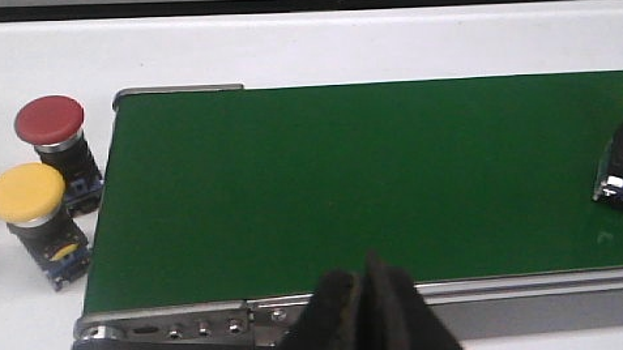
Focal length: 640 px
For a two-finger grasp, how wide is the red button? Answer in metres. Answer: 0.037m
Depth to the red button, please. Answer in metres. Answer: 0.376m
